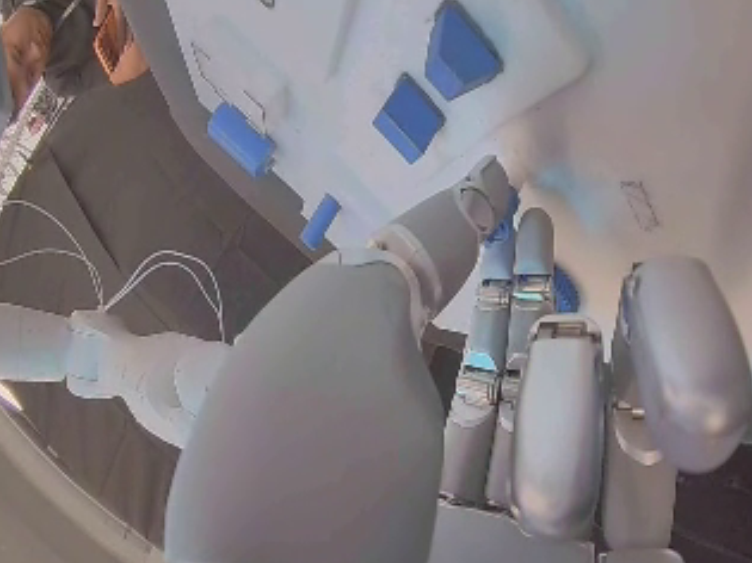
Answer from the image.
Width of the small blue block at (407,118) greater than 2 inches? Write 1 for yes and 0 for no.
0
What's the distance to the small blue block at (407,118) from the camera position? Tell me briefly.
Around 4.5 inches.
